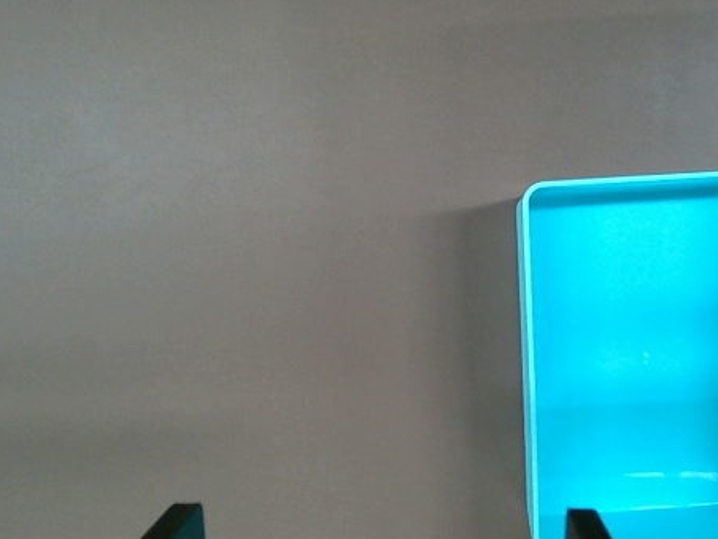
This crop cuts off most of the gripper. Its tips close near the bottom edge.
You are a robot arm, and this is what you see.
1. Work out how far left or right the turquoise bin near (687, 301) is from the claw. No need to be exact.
right 0.24 m
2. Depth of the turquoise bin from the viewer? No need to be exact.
approximately 0.53 m
